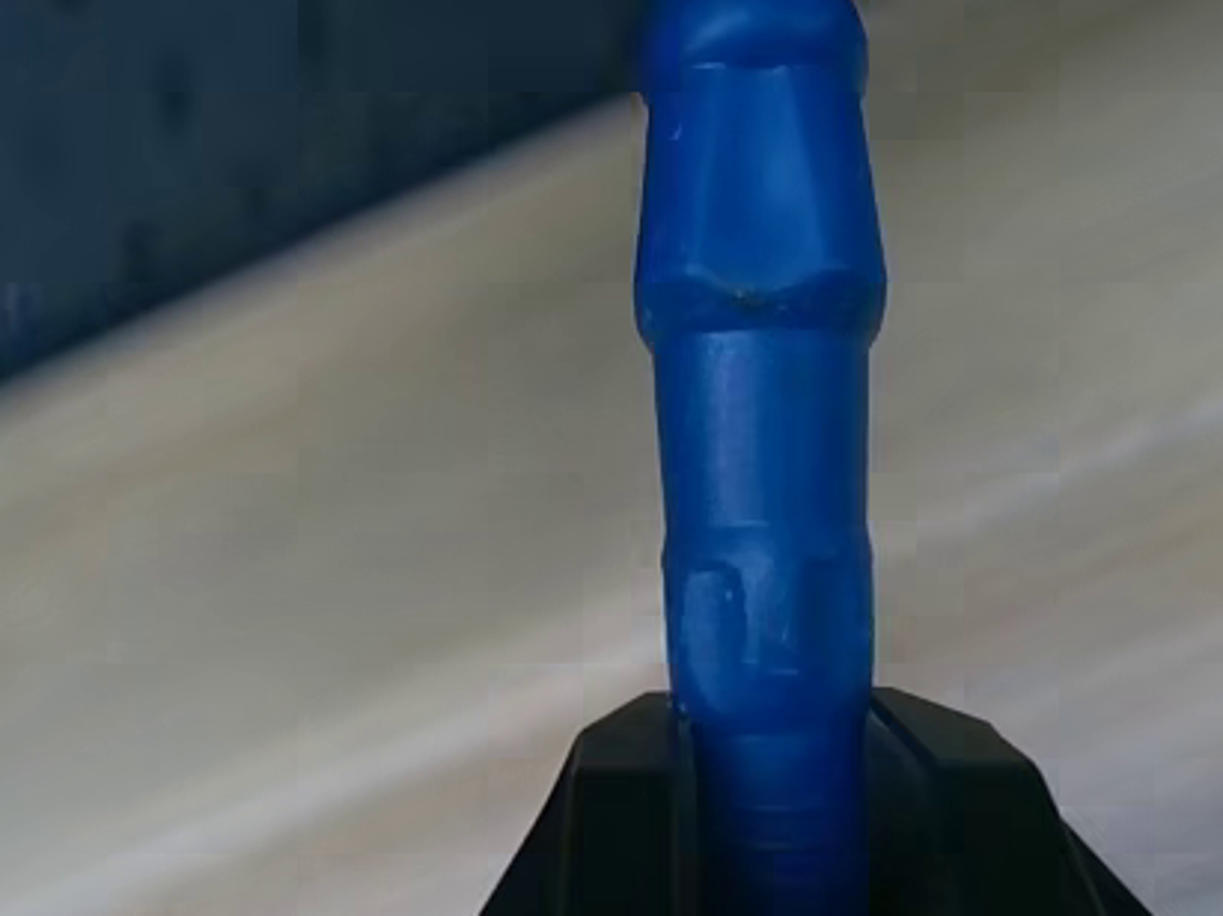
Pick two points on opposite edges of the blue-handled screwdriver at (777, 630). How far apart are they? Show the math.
Physical span ≈ 1.6 cm
Edges: (668, 630), (870, 630)
Span in the image = 870 - 668 = 202 px
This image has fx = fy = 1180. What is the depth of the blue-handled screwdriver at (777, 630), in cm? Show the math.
Depth = focal length × physical span / span in the image = 1180 × 1.6 / 202 = 9.3 cm
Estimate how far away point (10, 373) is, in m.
0.242
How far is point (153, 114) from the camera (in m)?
0.198
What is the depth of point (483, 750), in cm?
18.7
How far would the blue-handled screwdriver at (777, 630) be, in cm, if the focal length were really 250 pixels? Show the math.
Depth = focal length × physical span / span in the image = 250 × 1.6 / 202 = 2.0 cm
